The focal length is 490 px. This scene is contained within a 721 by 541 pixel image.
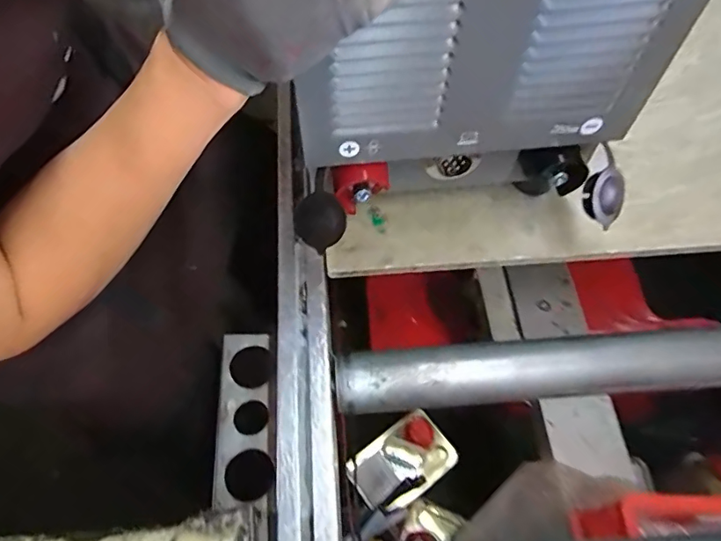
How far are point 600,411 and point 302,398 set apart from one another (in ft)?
1.328

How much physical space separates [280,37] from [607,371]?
345 millimetres

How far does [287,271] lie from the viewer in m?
0.424

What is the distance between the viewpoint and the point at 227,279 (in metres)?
0.549

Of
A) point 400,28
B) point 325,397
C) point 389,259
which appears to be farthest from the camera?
point 389,259

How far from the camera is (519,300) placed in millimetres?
661

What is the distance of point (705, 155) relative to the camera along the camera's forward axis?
488 mm

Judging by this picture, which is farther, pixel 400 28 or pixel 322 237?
pixel 322 237

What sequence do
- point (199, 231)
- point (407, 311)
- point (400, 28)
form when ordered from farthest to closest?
point (407, 311) > point (199, 231) > point (400, 28)

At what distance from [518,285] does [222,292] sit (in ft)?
1.258

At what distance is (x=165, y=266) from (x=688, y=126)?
0.550m

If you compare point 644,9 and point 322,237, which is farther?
point 322,237

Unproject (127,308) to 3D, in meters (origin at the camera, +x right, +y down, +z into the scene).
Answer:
(-0.231, 0.037, 0.474)

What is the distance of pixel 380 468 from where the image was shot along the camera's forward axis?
795 mm

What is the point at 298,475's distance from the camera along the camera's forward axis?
0.336m

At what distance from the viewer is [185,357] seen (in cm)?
49.6

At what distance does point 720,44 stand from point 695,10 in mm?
363

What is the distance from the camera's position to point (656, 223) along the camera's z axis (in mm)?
442

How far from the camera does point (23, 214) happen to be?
0.883ft

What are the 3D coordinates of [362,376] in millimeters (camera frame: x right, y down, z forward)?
(1, 82, 384)

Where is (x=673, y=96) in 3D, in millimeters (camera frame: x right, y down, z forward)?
(325, -181, 533)

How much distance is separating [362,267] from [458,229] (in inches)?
3.65

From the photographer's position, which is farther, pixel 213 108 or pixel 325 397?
pixel 325 397
